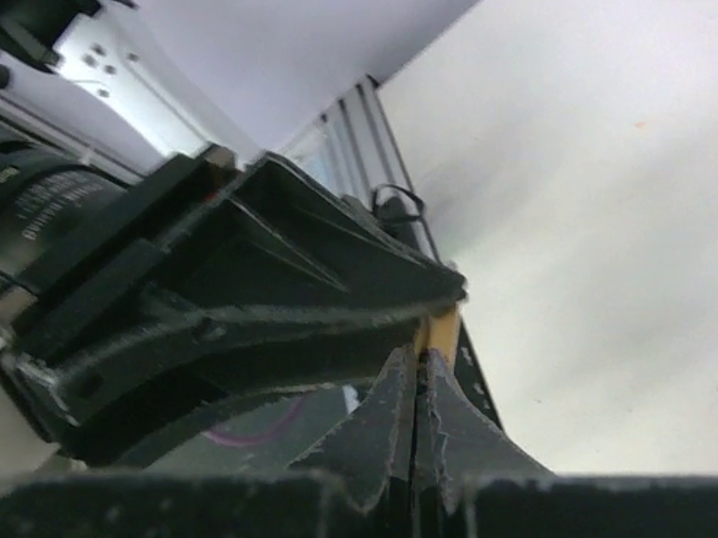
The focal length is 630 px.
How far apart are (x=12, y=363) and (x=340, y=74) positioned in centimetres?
65.4

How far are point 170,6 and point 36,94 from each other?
0.198 meters

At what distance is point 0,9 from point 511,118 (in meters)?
0.406

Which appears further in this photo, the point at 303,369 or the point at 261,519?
the point at 303,369

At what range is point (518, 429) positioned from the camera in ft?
1.453

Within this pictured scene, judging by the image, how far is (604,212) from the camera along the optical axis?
46.8 centimetres

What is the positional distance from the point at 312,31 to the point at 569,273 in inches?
16.77

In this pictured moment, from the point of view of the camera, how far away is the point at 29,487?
0.117 ft

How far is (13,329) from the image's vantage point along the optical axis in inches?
6.53

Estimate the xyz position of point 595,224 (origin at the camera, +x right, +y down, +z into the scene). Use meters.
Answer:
(0.183, -0.035, 0.470)

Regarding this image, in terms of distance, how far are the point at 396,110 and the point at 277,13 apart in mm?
164

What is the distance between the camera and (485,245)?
53.7cm

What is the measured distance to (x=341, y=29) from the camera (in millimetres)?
723

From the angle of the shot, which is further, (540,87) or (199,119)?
(540,87)

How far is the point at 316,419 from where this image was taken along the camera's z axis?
581 mm

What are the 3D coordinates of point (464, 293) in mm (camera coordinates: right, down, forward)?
(35, 8, 200)

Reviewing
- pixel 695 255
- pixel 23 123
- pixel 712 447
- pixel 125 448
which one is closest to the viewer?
pixel 125 448

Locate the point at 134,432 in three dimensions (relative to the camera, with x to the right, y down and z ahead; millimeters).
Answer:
(-69, 51, 201)

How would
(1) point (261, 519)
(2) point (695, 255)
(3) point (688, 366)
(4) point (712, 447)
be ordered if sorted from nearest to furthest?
(1) point (261, 519) < (4) point (712, 447) < (3) point (688, 366) < (2) point (695, 255)

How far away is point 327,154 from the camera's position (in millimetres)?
759

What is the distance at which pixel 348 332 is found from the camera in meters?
0.204

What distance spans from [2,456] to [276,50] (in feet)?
2.017

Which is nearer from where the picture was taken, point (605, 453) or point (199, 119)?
point (605, 453)
